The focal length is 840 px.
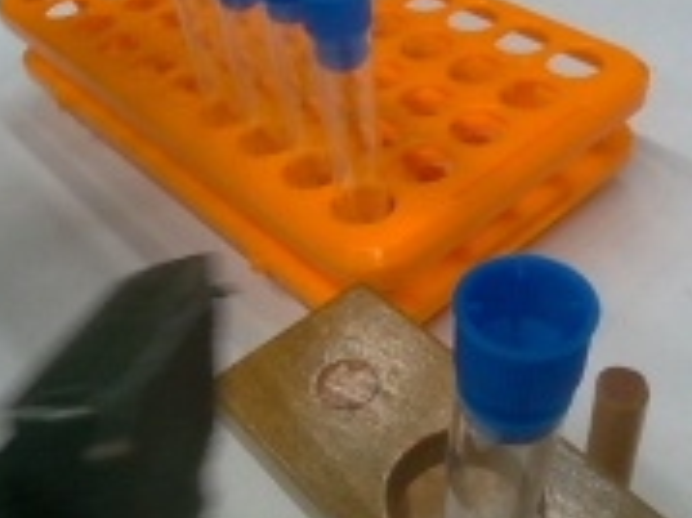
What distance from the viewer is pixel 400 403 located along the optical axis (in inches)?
5.29

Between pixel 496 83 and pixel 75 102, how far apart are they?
17.7cm

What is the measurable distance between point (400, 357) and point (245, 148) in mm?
134

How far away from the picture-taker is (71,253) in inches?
12.02

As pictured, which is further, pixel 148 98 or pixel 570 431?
pixel 148 98

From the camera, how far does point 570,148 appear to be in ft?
0.799

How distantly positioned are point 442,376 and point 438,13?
0.191 meters

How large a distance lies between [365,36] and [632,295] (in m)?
0.124

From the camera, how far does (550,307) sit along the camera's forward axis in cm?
9.4

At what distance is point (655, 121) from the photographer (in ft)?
1.027

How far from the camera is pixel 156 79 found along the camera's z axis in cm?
29.4

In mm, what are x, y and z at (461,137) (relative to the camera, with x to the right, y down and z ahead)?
(36, -37, 254)

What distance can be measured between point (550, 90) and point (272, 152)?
8.8 centimetres

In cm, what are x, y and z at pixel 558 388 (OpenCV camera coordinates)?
(2.4, 1.4, 9.2)

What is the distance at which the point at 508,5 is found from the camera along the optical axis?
0.956ft

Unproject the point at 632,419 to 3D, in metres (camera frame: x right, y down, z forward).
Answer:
(0.051, 0.028, 0.146)

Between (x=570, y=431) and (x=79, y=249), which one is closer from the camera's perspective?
(x=570, y=431)

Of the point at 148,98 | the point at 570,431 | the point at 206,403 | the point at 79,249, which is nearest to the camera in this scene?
the point at 206,403

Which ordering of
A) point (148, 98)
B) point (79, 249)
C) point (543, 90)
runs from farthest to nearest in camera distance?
1. point (79, 249)
2. point (148, 98)
3. point (543, 90)

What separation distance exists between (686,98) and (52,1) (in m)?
0.256

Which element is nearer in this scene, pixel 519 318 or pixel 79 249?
pixel 519 318

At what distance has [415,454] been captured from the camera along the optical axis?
129 millimetres

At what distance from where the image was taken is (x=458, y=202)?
225 mm
